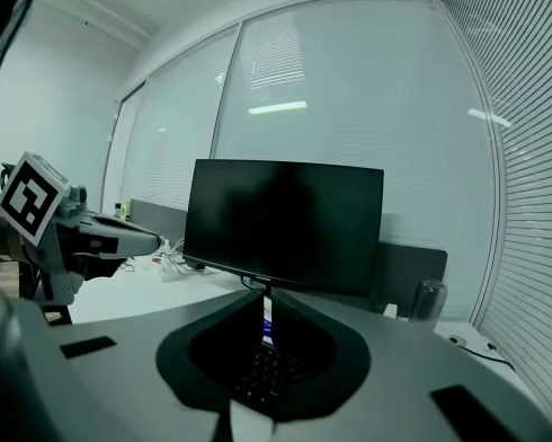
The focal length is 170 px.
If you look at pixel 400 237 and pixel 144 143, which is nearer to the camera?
pixel 400 237

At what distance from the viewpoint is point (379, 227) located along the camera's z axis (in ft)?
1.409

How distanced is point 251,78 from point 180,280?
1031 mm

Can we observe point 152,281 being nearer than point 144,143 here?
Yes

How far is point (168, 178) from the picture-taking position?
39.80 inches

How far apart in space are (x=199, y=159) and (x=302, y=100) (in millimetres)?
495

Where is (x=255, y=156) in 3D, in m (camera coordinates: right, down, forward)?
(-0.093, -0.291, 0.728)

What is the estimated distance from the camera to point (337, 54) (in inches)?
21.55

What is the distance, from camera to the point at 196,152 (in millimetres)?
888

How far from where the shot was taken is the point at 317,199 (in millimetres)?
465

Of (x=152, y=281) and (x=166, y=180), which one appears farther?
(x=166, y=180)

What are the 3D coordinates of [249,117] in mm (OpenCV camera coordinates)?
(-127, -501, 739)

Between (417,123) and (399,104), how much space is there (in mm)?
100

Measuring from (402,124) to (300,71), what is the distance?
514mm

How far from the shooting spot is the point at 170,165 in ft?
3.286

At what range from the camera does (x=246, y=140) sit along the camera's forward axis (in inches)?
29.43

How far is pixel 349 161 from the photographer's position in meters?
0.572
